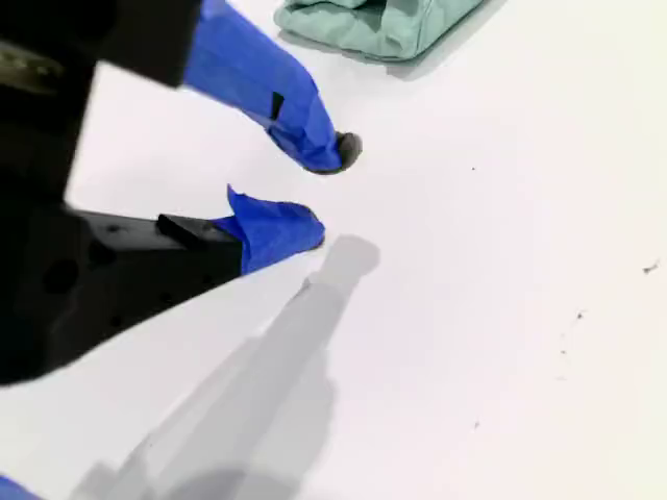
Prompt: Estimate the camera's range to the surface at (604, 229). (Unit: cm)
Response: 12.7

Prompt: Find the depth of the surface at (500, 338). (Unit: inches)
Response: 4.6

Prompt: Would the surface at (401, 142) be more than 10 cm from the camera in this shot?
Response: Yes

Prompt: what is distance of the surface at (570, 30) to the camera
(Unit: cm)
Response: 19.1

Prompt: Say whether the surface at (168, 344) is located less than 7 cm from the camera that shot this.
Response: No

